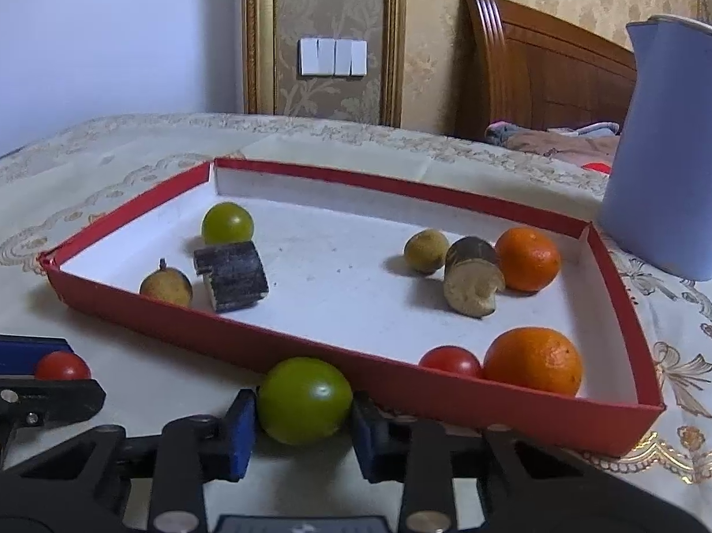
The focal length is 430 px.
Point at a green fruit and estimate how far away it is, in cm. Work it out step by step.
Position in the image: (226, 225)
Edges: (201, 225), (252, 220)
Size in pixels = √((252 - 201)² + (225 - 220)²) = 51 px
Physical size ≈ 3.4 cm
Depth = focal length · physical size / size in pixels = 430 · 3.4 / 51 = 28.7 cm
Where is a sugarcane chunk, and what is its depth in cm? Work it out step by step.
Position in the image: (232, 274)
Edges: (221, 244), (241, 308)
Size in pixels = √((241 - 221)² + (308 - 244)²) = 67 px
Physical size ≈ 3.6 cm
Depth = focal length · physical size / size in pixels = 430 · 3.6 / 67 = 23.1 cm
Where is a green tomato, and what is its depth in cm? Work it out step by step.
Position in the image: (303, 399)
Edges: (282, 442), (322, 361)
Size in pixels = √((322 - 282)² + (442 - 361)²) = 90 px
Physical size ≈ 3.0 cm
Depth = focal length · physical size / size in pixels = 430 · 3.0 / 90 = 14.3 cm
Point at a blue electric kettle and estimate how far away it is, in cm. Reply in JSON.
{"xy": [652, 216], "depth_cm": 28.8}
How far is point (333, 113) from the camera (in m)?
1.020
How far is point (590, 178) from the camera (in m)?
0.491
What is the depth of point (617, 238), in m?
0.330
